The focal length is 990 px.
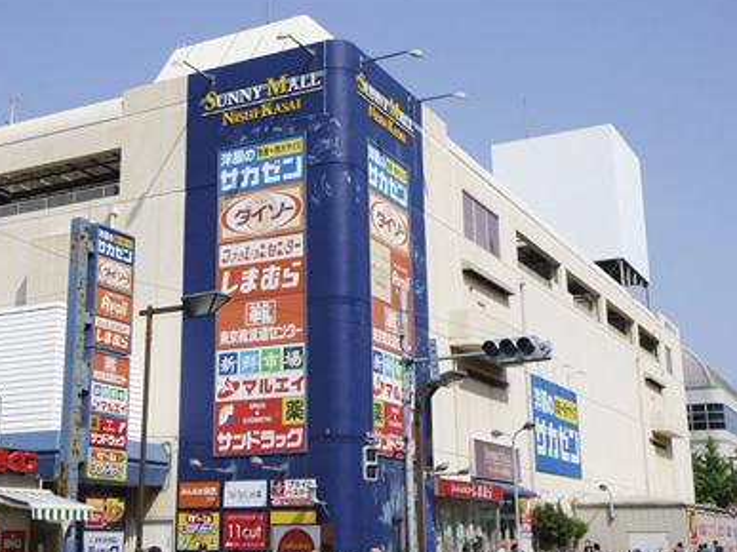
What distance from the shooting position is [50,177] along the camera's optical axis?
46704mm

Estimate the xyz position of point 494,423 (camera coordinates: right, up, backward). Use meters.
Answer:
(6.22, -7.30, -49.51)

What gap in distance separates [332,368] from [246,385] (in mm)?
3627

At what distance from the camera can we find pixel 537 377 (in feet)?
185

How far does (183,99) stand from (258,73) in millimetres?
3686

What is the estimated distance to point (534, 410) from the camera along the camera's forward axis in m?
55.0

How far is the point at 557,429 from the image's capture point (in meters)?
58.0

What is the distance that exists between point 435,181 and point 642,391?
129 feet

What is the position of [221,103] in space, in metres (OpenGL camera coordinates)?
(-5.99, 7.04, -40.22)

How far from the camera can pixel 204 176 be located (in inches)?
1571

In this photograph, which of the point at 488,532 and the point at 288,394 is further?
the point at 488,532

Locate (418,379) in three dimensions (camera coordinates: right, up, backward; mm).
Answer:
(2023, -4247, -40814)

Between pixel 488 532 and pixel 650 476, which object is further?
pixel 650 476

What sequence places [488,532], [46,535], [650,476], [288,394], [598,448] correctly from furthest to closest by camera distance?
1. [650,476]
2. [598,448]
3. [488,532]
4. [288,394]
5. [46,535]

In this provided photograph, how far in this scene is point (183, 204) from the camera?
40169mm

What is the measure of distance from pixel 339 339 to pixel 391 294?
15.0ft

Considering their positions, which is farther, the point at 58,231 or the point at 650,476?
the point at 650,476

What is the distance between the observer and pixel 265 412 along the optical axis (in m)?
36.6

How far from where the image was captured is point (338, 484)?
3506 cm

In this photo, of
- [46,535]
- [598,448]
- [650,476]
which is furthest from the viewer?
[650,476]

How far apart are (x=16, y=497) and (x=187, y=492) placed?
17125mm

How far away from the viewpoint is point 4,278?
4296 centimetres

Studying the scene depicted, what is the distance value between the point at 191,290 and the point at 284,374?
18.1ft
